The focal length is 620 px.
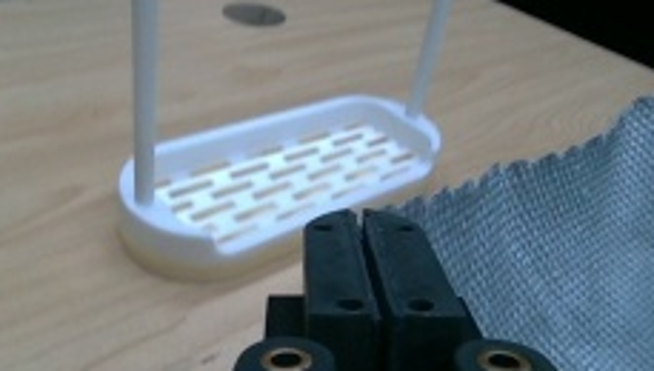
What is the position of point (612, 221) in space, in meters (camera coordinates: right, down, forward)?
(0.096, 0.012, 0.212)

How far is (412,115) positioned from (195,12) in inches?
8.71

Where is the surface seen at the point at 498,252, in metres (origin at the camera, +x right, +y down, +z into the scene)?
(0.051, 0.020, 0.188)

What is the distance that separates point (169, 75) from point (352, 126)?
0.122 meters

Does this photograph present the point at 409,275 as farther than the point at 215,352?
No

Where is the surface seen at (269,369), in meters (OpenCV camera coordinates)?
(-0.006, 0.021, 0.069)

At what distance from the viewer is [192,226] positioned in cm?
22.7

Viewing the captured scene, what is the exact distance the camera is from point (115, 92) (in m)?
0.349

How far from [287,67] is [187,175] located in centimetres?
16.4

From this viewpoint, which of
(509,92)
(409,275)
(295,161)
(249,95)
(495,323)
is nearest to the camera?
(409,275)

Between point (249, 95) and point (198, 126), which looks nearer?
point (198, 126)

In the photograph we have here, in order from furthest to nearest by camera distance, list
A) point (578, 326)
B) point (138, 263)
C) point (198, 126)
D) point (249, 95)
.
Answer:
point (249, 95)
point (198, 126)
point (138, 263)
point (578, 326)

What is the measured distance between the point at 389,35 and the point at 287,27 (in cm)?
8.2

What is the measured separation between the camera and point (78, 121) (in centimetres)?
31.8

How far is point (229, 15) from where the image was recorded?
475 millimetres

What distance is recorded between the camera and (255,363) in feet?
0.228

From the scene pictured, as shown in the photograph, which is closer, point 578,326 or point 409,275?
point 409,275

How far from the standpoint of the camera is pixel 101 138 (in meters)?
0.309

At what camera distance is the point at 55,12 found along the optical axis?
426 millimetres

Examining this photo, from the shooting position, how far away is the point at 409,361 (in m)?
0.077

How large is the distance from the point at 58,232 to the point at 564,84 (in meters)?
0.372

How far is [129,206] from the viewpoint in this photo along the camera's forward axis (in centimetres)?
23.0

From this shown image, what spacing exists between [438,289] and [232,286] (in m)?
0.165
